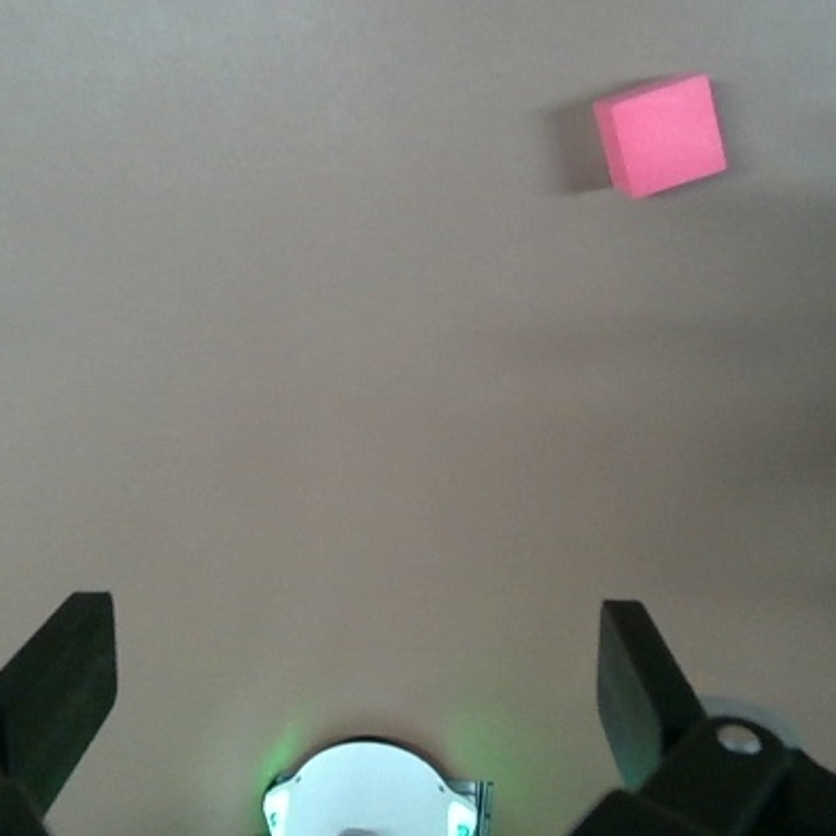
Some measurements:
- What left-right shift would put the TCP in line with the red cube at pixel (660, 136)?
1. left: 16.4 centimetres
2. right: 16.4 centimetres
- 2
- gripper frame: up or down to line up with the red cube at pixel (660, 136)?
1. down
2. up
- 2
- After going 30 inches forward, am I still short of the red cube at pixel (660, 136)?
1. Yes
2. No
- 2
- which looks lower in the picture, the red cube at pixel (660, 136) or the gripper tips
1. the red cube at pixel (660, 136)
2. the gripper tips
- 2
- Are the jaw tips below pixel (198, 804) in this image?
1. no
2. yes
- 1
